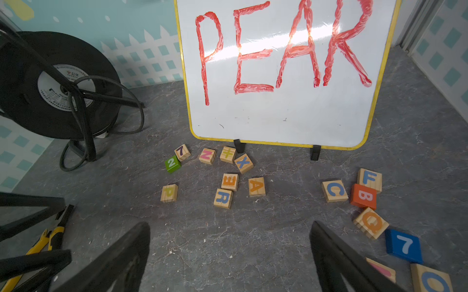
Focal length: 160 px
Prompt: In the picture, does the path from the light-wood letter block seen at (332, 187) to the whiteboard seen at (295, 114) go down or up?
(A) up (B) down
Response: (A) up

Prompt: Are the robot's fingers to the left of the light-wood letter block seen at (332, 187)?
(A) Yes (B) No
Response: (A) Yes

Prompt: Does the gripper lie to the left of the whiteboard seen at (295, 114)?
(A) Yes (B) No
Response: (A) Yes

Prompt: Would a 30 cm advance along the gripper axis move the fingertips beyond the level of the whiteboard seen at (295, 114)?
(A) No (B) Yes
Response: (B) Yes

